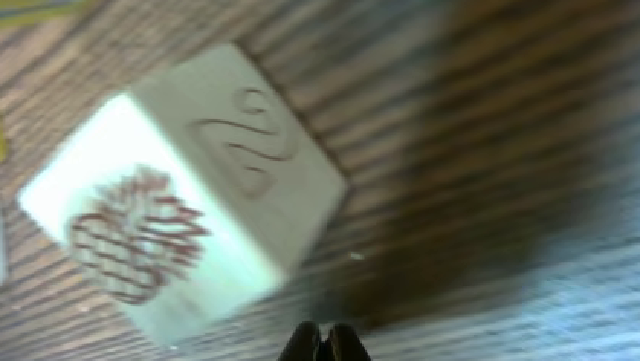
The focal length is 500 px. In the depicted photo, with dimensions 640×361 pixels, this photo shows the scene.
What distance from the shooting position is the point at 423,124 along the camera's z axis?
0.077 m

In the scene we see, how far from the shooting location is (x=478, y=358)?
0.094 metres

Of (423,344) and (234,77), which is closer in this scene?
(234,77)

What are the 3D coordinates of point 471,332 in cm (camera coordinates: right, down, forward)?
(2.8, 2.8, 9.2)

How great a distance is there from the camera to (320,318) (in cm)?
10.3

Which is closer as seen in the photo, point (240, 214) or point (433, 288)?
point (240, 214)

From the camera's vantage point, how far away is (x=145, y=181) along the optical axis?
61 mm

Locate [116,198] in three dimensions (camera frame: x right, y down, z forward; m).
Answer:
(-0.026, 0.002, 0.063)

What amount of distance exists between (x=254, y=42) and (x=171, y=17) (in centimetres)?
1.6

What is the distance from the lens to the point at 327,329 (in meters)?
0.104

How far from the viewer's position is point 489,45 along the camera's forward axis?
0.227 feet

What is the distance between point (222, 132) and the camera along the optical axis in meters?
0.067

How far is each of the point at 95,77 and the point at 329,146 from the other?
4.8cm

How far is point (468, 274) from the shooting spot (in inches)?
3.42

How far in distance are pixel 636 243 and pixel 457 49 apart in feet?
0.132

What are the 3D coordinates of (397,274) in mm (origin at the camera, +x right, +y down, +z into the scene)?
(14, 17, 92)

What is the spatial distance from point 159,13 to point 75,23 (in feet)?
0.062

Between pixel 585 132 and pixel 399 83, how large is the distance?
0.028 meters

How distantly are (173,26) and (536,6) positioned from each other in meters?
0.057

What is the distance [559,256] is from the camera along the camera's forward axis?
8.0cm

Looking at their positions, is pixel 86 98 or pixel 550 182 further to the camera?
pixel 86 98
